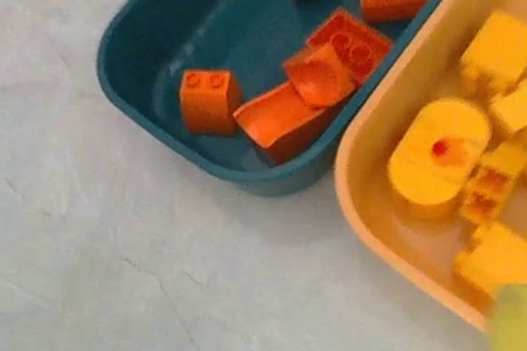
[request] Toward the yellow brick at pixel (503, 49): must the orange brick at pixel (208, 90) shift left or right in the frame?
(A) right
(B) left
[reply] (A) right
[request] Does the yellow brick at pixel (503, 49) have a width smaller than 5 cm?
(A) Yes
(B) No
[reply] (A) Yes
